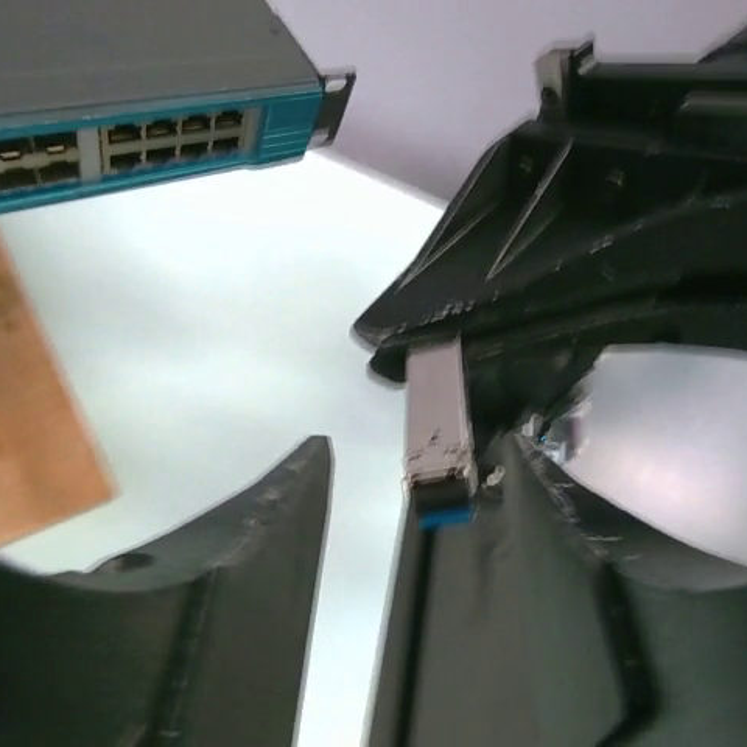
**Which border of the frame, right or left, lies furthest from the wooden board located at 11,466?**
Right

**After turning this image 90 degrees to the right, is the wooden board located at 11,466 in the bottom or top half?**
Top

